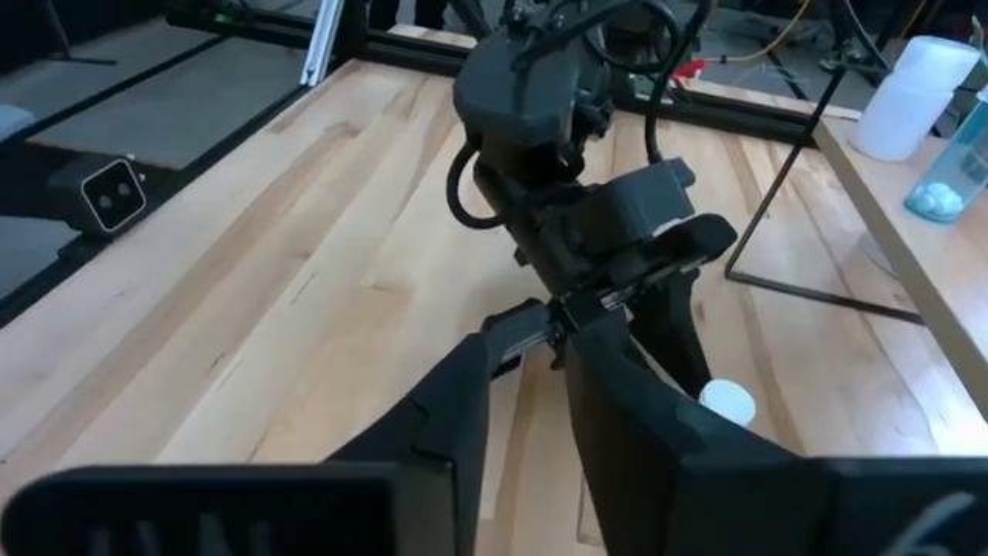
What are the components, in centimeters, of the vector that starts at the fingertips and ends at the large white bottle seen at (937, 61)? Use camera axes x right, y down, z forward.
[22.3, -13.0, 15.1]
